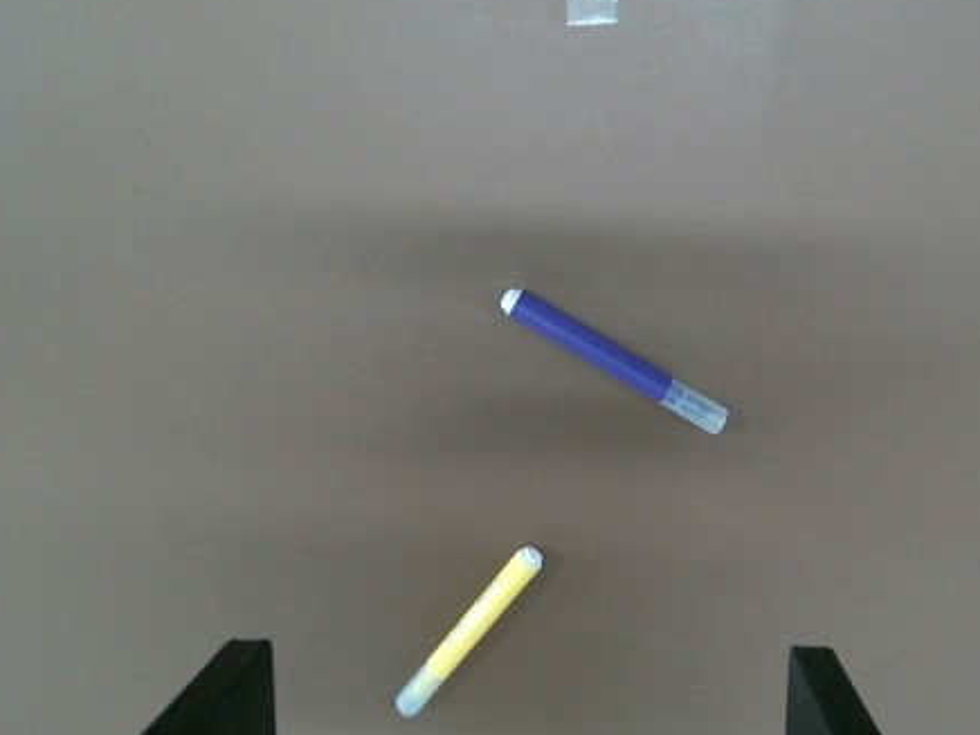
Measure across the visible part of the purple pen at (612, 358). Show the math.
True size ≈ 13.4 cm
Opposite edges: (503, 295), (725, 424)
Size in pixels = √((725 - 503)² + (424 - 295)²) = 257 px
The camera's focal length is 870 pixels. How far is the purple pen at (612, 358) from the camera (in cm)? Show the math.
Distance = focal length · true size / size in pixels = 870 · 13.4 / 257 = 45.4 cm
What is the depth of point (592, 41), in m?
0.415
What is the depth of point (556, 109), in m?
0.425
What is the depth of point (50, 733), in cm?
54.0
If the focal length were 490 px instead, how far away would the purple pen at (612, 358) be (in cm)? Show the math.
Distance = focal length · true size / size in pixels = 490 · 13.4 / 257 = 25.5 cm
